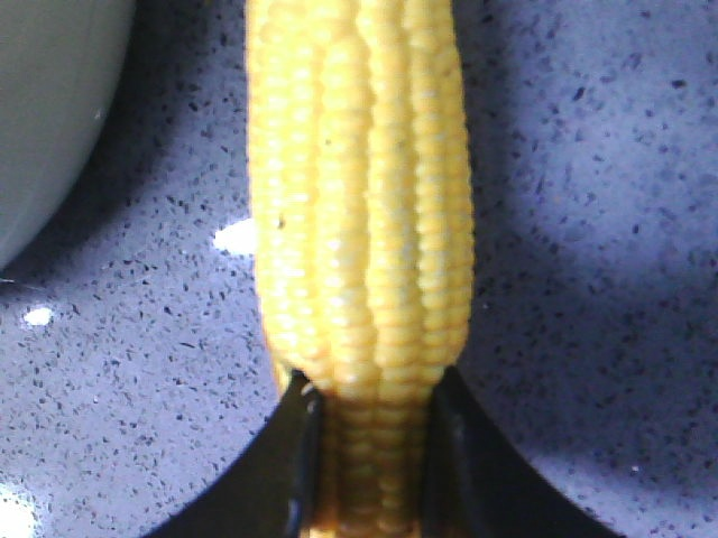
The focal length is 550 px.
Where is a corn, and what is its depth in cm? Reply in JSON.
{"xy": [357, 131], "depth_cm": 8.8}
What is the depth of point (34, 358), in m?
0.18
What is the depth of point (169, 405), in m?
0.17
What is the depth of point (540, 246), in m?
0.13
